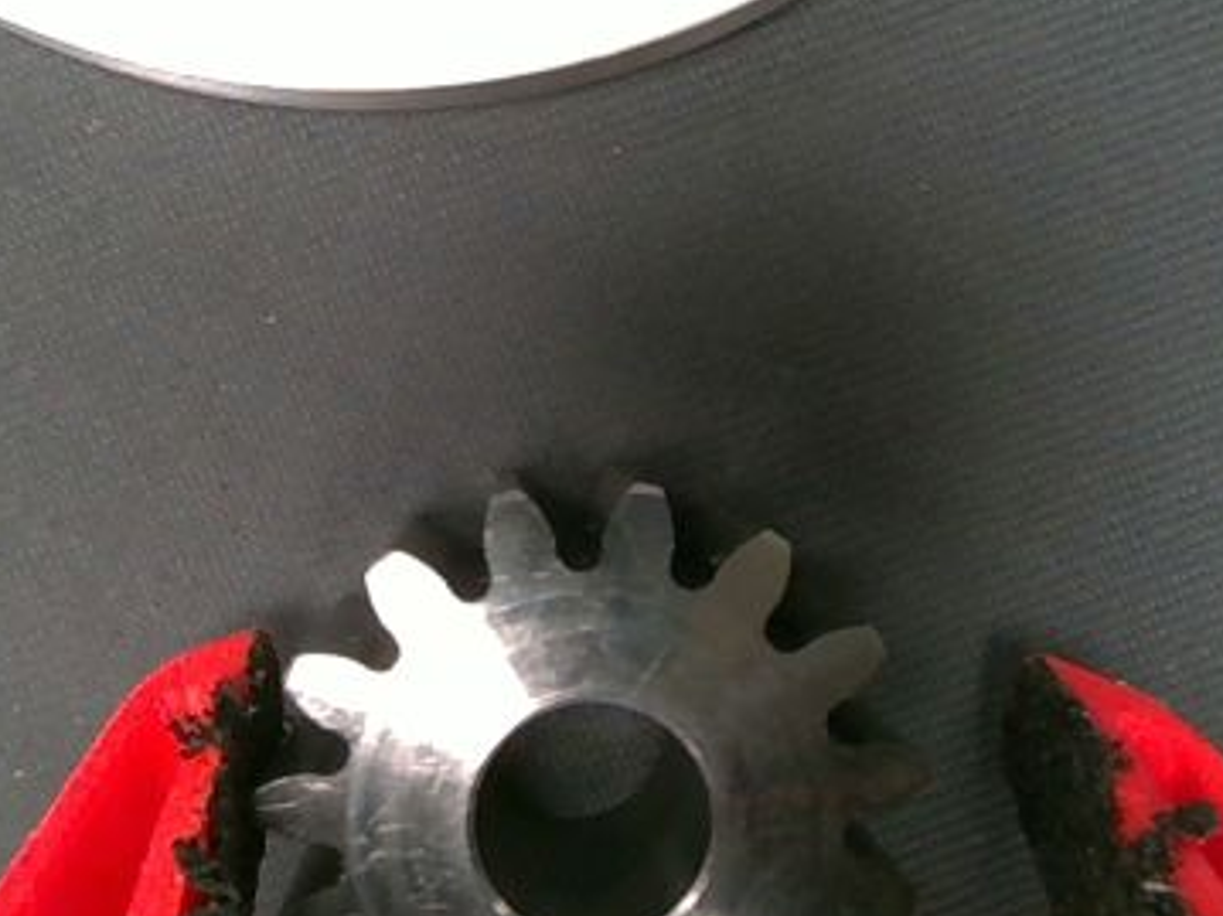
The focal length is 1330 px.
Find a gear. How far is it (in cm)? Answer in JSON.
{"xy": [594, 808], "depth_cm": 9.8}
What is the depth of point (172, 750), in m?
0.091
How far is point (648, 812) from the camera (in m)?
0.094
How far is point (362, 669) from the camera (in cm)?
8.5
